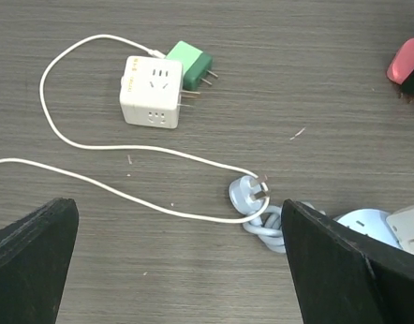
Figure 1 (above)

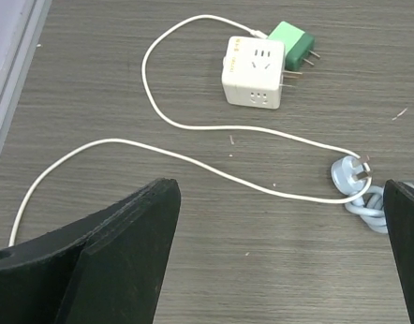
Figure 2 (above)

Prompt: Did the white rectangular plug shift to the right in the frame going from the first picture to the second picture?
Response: yes

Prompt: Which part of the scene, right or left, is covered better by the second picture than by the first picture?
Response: left

